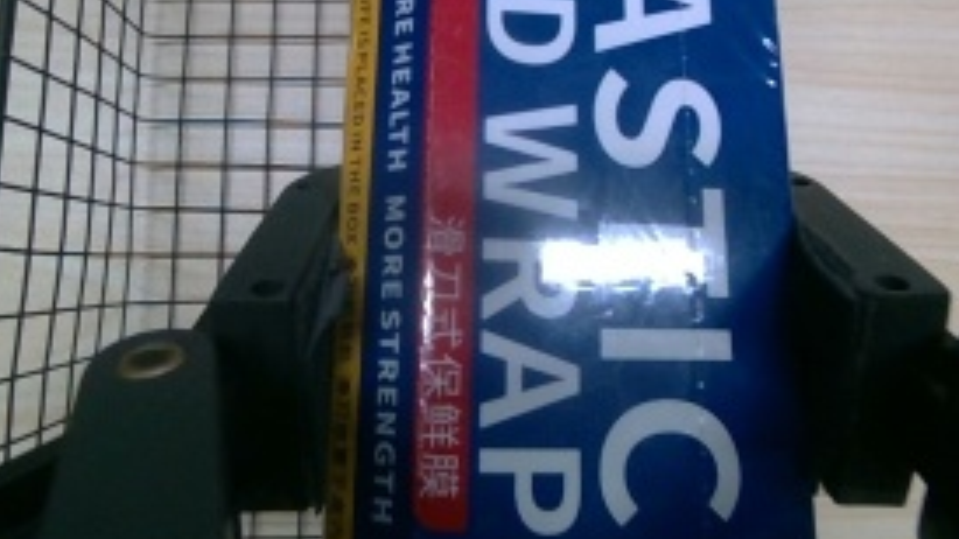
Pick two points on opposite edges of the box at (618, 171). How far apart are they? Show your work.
Real span ≈ 5.1 cm
Opposite edges: (344, 171), (785, 171)
Span in the image = 785 - 344 = 441 px
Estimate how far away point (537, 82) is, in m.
0.086
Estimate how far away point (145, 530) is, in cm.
4.9
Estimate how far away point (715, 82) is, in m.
0.089
